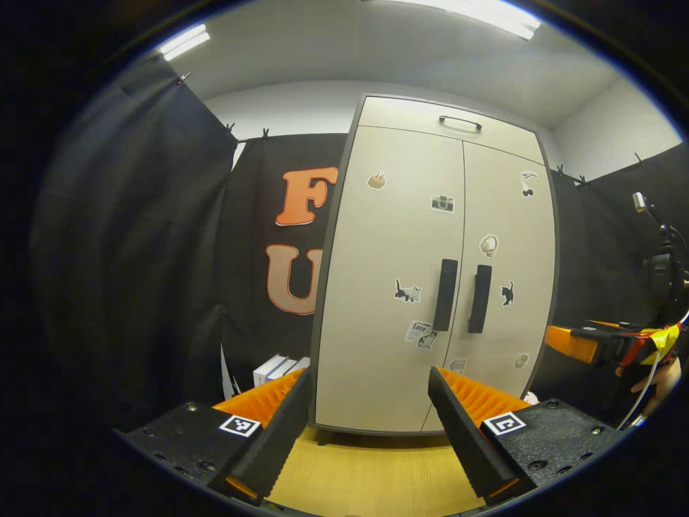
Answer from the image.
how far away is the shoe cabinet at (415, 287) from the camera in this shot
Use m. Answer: 0.418 m
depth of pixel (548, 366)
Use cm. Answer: 65.2 cm
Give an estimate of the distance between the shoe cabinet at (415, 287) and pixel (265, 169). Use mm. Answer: 1045 mm
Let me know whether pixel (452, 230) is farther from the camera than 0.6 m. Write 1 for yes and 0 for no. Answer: 0
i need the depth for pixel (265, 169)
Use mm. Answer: 1073 mm
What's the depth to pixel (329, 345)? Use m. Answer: 0.428 m
